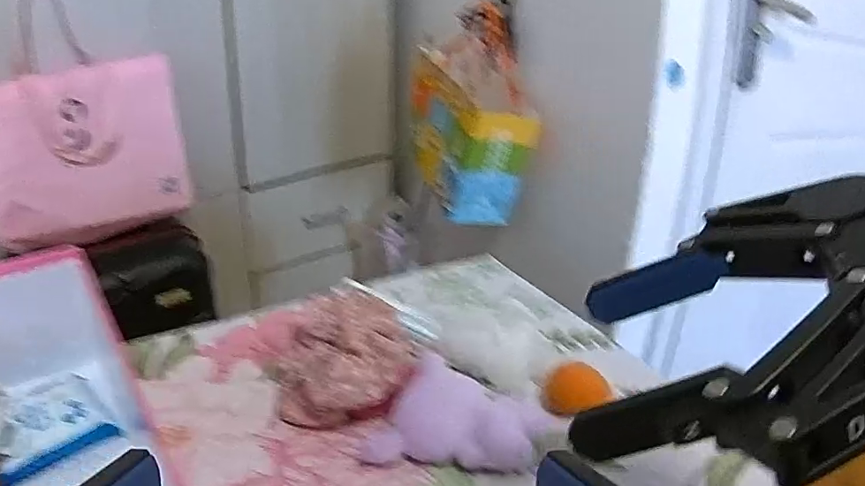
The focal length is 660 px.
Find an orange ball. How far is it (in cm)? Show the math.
Pixel: (577, 387)
Opposite edges: (543, 399), (602, 376)
Size in pixels = sqrt((602 - 543)^2 + (399 - 376)^2) = 63 px
Physical size: about 4.7 cm
Depth = focal length * physical size / size in pixels = 660 * 4.7 / 63 = 49.2 cm
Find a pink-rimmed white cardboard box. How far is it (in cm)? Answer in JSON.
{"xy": [32, 315], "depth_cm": 47.3}
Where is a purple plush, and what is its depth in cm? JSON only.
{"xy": [444, 420], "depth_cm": 42.6}
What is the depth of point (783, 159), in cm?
90.4
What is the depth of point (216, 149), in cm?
118.2
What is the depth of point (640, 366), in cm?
52.2
